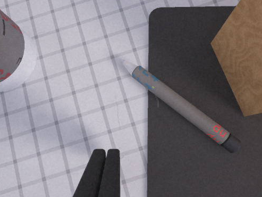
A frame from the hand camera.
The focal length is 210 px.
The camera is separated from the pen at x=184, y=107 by 12 cm.
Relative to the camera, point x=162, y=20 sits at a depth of 14 cm.
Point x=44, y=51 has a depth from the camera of 15 cm.
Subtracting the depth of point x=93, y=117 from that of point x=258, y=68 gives -4 cm.
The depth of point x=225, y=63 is 13 cm.
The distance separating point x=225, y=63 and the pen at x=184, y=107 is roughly 4 cm.
